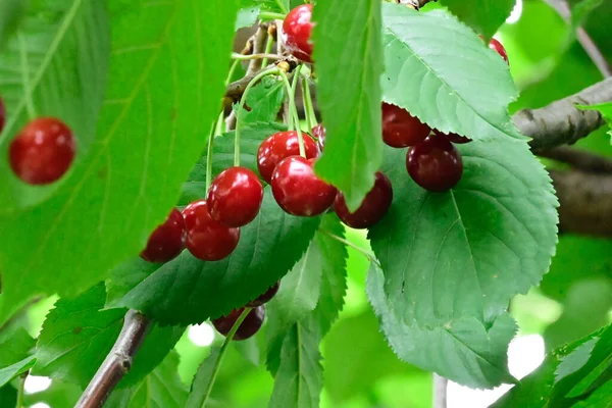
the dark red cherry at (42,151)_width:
0.7 in.
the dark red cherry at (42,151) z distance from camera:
12.2 in.
